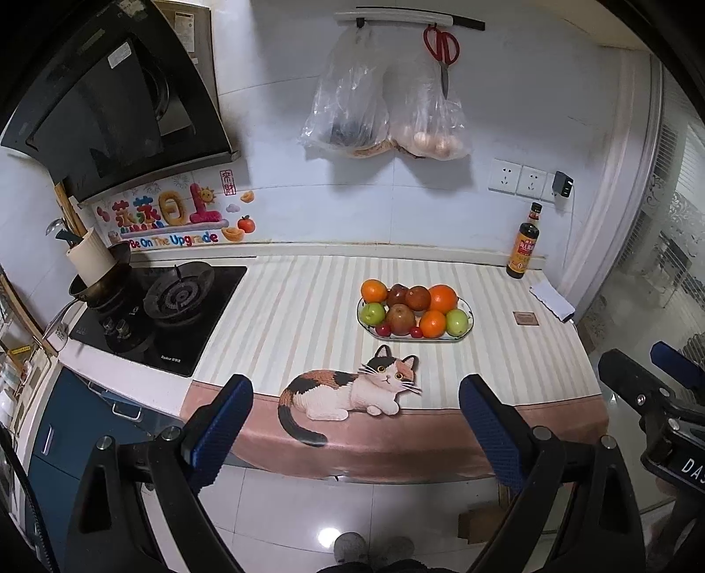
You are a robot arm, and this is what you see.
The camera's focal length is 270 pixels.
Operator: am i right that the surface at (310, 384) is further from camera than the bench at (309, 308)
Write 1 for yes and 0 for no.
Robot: 0
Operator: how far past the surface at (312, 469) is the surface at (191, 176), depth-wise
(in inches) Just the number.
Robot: 5.6
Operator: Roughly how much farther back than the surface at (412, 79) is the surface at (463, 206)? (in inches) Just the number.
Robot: 10.8
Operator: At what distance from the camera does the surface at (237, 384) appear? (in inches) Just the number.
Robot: 3.9
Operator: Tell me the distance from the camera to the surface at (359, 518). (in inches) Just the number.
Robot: 34.2
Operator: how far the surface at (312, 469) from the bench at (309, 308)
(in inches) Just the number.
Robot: 15.4
